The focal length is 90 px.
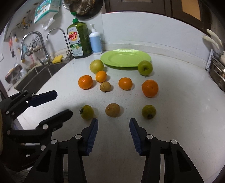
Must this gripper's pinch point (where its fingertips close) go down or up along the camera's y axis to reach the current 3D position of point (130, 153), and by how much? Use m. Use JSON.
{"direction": "down", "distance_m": 0.059}

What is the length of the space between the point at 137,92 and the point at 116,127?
4.18 inches

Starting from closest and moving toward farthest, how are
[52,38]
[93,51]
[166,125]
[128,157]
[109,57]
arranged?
[128,157]
[166,125]
[109,57]
[93,51]
[52,38]

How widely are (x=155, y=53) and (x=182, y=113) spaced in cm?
39.1

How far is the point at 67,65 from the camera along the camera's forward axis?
1.330ft

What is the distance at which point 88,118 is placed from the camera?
166mm

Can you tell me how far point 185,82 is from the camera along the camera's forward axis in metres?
0.230

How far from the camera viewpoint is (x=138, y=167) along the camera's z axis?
0.102 meters

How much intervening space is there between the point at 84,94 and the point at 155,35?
0.467 m

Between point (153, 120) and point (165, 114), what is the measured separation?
0.033 m

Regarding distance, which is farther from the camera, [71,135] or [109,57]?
[109,57]

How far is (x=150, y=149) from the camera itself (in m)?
0.058

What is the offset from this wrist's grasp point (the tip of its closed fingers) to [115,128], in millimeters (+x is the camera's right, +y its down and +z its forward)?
(2, 23, 28)

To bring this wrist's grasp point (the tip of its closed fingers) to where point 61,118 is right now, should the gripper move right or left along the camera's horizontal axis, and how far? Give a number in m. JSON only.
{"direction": "left", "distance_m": 0.073}

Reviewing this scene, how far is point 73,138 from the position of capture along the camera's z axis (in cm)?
7.0

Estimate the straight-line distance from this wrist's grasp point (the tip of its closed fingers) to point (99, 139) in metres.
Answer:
0.052

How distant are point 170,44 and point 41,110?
66.3 cm

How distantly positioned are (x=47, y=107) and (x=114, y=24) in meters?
0.508

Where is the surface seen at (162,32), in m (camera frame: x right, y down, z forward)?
(0.267, -0.349, 0.317)

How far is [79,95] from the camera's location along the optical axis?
22.8cm

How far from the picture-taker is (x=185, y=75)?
264mm

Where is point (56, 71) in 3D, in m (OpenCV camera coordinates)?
(-0.464, -0.205, 0.569)

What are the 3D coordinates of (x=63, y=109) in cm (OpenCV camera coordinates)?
(-13.2, 3.4, 19.7)

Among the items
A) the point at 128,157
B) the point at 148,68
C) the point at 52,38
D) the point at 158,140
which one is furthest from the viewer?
the point at 52,38

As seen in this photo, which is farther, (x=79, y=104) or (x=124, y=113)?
(x=79, y=104)

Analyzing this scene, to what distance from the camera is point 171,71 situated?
0.281 meters

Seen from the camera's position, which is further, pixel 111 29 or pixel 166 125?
pixel 111 29
